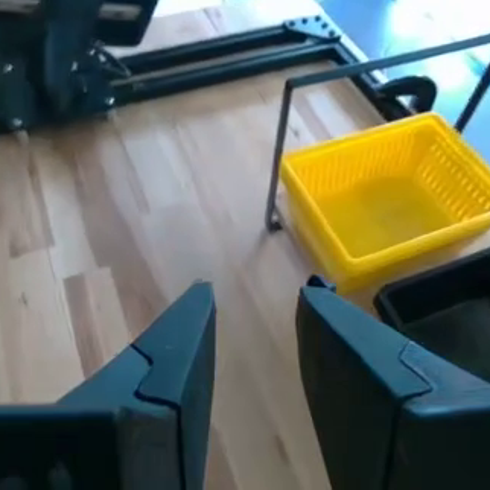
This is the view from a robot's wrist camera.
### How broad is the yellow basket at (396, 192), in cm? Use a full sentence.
Side to side, the width of the yellow basket at (396, 192) is about 11.2 cm.

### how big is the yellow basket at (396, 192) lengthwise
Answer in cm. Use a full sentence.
At full length, the yellow basket at (396, 192) measures close to 16.4 cm.

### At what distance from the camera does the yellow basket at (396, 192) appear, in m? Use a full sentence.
From the viewpoint of this photo, the yellow basket at (396, 192) is 0.490 m away.

